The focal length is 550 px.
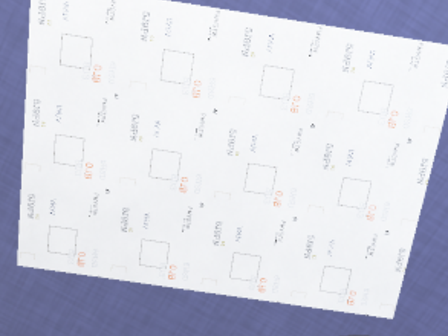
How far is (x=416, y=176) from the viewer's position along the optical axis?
405 millimetres

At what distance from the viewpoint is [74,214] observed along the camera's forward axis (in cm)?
41.7

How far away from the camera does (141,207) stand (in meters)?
0.414

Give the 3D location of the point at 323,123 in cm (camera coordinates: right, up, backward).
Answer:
(7.1, 3.2, -39.8)

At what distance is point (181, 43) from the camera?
388 millimetres

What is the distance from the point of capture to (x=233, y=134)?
0.401 meters

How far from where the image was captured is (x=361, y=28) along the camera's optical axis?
383 millimetres

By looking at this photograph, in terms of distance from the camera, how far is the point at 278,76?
0.391m

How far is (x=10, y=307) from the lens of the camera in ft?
1.427

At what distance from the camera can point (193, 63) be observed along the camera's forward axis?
1.282ft

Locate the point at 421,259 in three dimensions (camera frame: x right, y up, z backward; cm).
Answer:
(15.1, -7.0, -41.9)
